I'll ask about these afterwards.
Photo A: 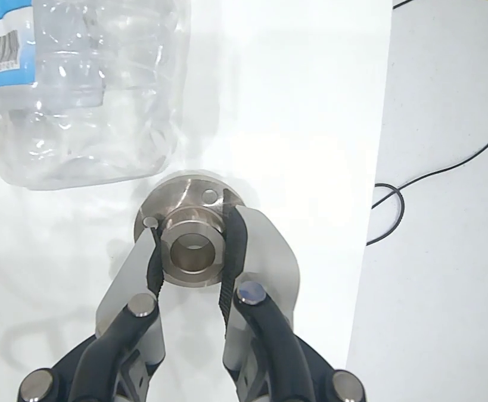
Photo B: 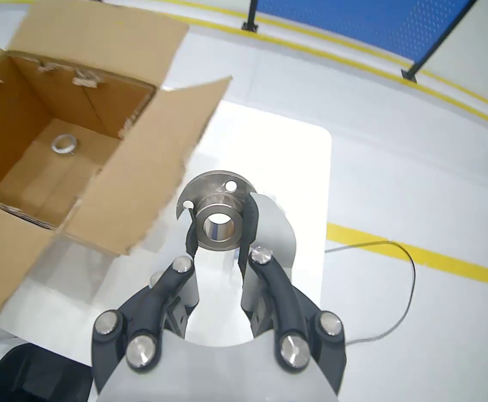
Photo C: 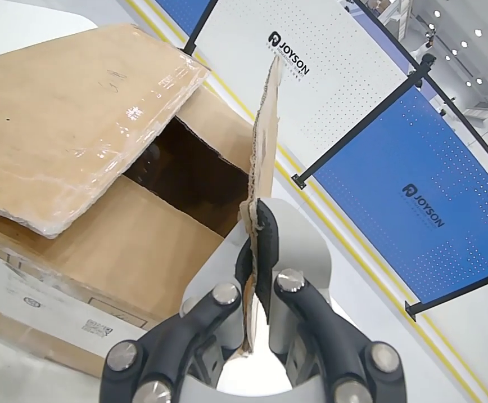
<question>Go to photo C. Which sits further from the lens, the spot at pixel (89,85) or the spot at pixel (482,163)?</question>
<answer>I'd go with the spot at pixel (482,163).</answer>
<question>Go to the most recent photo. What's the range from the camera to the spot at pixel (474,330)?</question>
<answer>I'd estimate 199.7 centimetres.</answer>
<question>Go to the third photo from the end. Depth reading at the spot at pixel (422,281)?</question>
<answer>Somewhere near 82.8 centimetres.</answer>
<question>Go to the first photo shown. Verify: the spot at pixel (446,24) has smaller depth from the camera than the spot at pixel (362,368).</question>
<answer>yes</answer>
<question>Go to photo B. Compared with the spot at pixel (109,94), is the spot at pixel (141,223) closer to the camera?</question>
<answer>yes</answer>
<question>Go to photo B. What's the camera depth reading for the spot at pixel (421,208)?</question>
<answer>123.5 centimetres, roughly.</answer>
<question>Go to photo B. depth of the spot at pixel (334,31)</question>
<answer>I'd say 171.9 centimetres.</answer>
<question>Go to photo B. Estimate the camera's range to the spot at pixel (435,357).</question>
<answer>The camera is 90.0 centimetres from the spot at pixel (435,357).</answer>
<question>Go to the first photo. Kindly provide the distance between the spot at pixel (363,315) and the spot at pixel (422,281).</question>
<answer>My estimate is 18.5 centimetres.</answer>
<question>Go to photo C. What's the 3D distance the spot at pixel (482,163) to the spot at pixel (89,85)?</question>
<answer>approx 228.0 centimetres</answer>
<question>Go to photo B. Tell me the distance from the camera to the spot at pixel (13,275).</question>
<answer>Somewhere near 16.8 centimetres.</answer>
